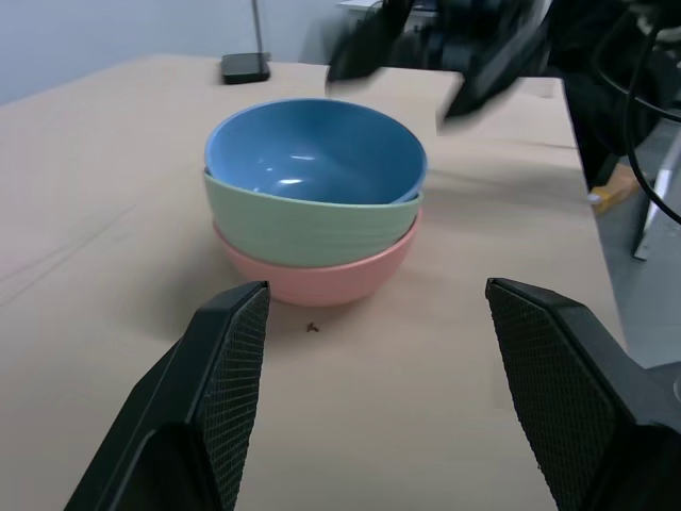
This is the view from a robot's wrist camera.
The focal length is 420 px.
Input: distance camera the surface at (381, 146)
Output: 29.1 centimetres
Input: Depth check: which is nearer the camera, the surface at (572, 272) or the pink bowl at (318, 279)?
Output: the pink bowl at (318, 279)
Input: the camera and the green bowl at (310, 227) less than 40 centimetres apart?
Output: yes
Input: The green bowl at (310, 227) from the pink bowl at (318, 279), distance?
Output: 3.3 centimetres
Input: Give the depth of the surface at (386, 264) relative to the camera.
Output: 23.8 centimetres
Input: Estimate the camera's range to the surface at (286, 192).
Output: 30.7 centimetres
